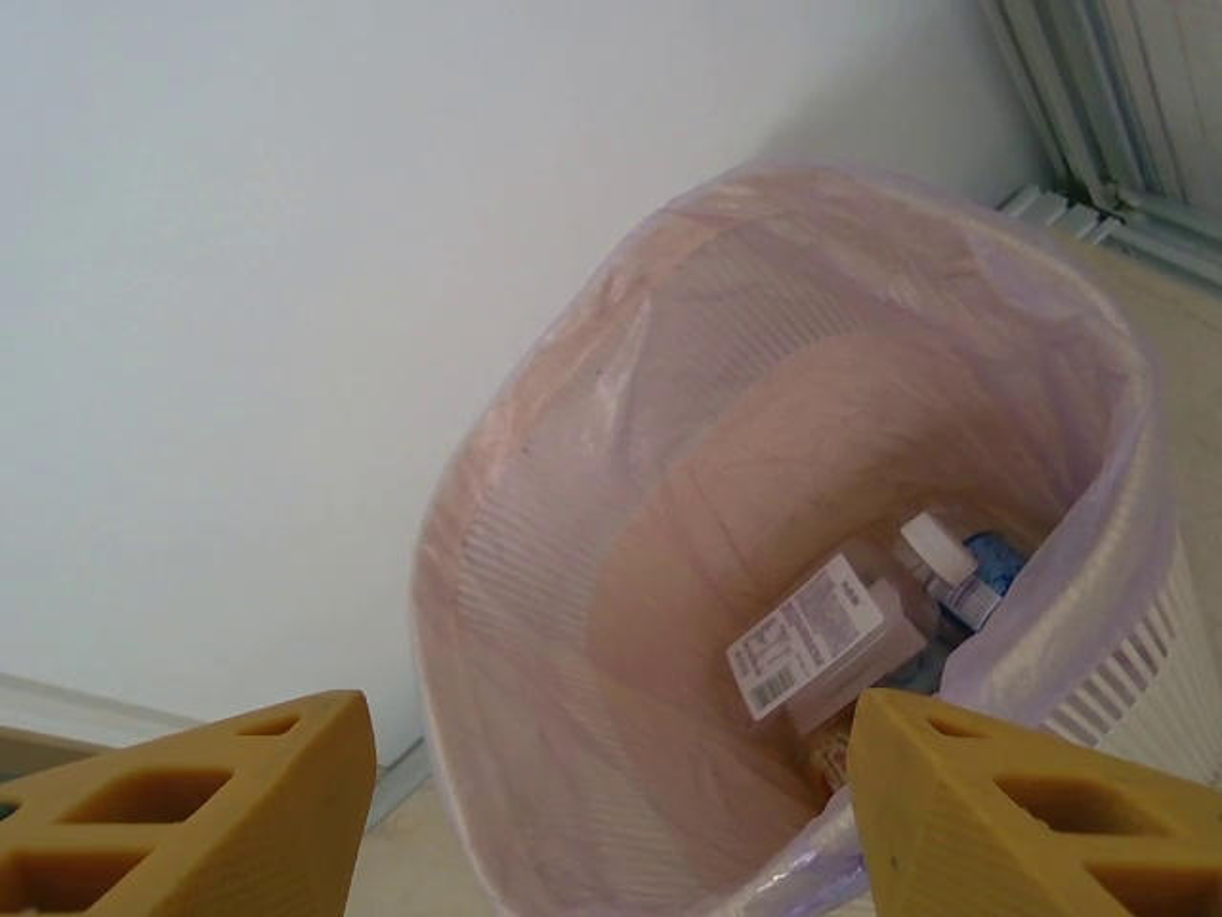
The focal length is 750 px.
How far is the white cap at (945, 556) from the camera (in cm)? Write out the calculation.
Real size: about 4.0 cm
Opposite edges: (912, 520), (965, 578)
Size in pixels = sqrt((965 - 912)^2 + (578 - 520)^2) = 79 px
Distance = focal length * real size / size in pixels = 750 * 4.0 / 79 = 38.0 cm
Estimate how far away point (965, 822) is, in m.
0.066
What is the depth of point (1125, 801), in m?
0.067
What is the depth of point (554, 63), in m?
0.483
